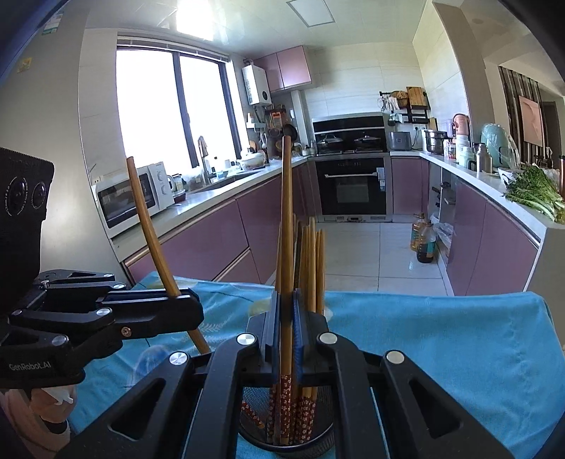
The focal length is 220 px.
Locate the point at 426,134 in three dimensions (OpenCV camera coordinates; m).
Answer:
(1.310, -1.015, 1.497)

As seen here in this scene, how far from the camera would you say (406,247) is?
1723 millimetres

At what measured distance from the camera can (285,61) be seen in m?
1.94

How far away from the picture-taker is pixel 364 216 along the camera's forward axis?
230.3cm

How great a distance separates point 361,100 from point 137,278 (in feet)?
9.21

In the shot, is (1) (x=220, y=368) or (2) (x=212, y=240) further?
(2) (x=212, y=240)

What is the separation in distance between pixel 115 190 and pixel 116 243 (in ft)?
0.79

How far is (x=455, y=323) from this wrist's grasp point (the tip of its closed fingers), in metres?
0.27

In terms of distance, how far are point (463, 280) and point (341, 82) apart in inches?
99.84

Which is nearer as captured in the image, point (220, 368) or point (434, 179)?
point (220, 368)

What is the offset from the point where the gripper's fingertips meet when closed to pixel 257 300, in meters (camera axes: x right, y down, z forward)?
(-0.046, 0.060, 0.229)

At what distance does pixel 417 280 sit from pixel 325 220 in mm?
1386

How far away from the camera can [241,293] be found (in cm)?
38.1

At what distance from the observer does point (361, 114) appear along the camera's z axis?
2.11 meters

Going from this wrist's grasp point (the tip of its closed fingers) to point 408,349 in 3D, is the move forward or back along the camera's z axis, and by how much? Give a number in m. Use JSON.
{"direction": "forward", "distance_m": 0.090}

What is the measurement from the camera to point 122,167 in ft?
3.12

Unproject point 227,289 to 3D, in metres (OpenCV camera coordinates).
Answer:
(-0.108, 0.086, 0.397)

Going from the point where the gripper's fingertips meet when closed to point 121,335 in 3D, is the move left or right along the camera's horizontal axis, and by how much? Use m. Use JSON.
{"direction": "left", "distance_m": 0.069}

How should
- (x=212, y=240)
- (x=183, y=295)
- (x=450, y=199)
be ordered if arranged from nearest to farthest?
(x=183, y=295) < (x=212, y=240) < (x=450, y=199)

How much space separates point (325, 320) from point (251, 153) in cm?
233.2

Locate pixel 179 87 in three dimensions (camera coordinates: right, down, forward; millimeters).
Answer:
(-906, -1354, 1337)

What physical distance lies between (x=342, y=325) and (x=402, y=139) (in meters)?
2.28

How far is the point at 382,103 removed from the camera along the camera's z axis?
2.02 m

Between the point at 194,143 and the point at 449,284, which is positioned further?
the point at 194,143

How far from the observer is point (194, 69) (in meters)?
1.47

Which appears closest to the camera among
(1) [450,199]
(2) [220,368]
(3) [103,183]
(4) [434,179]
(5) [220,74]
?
(2) [220,368]

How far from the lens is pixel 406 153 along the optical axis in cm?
175.9
